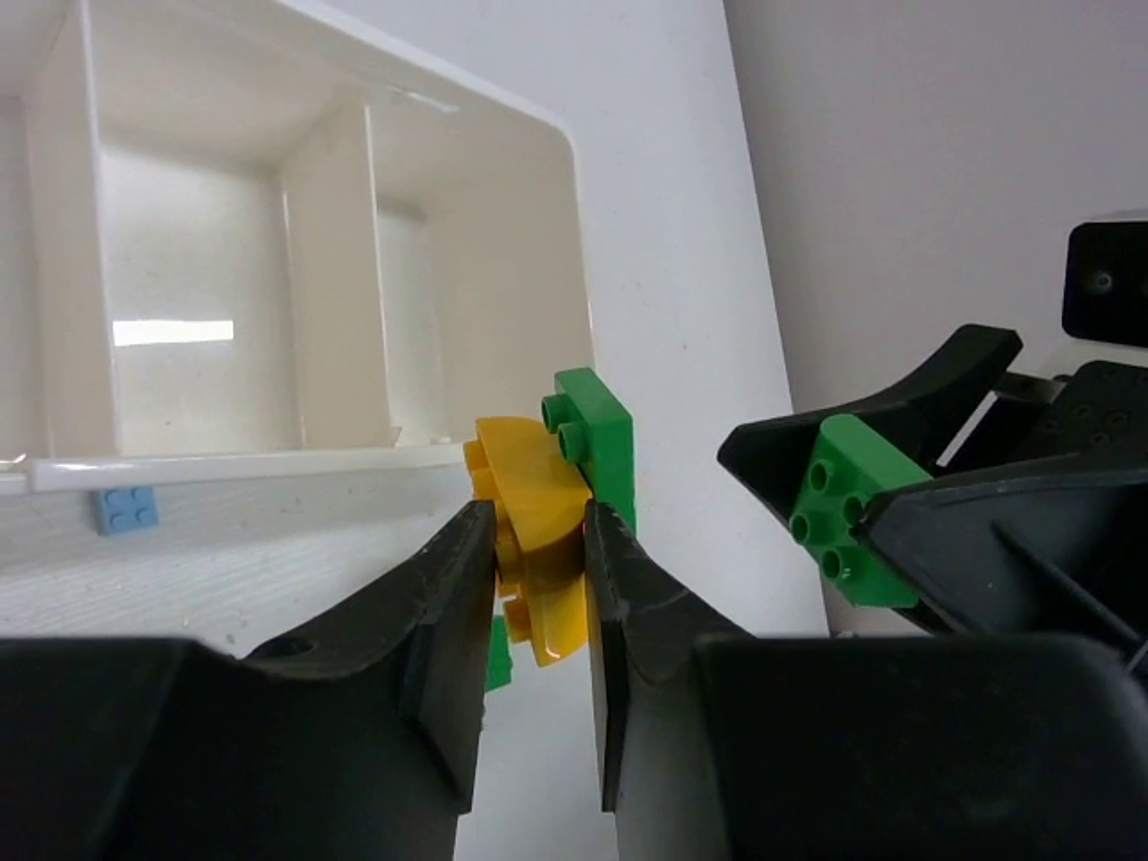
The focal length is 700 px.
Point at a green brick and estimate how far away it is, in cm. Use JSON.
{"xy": [594, 436], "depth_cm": 15.0}
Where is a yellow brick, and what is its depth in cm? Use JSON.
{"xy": [530, 476], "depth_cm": 15.6}
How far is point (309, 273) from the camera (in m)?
0.280
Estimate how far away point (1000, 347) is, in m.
0.237
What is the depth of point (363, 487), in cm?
31.3
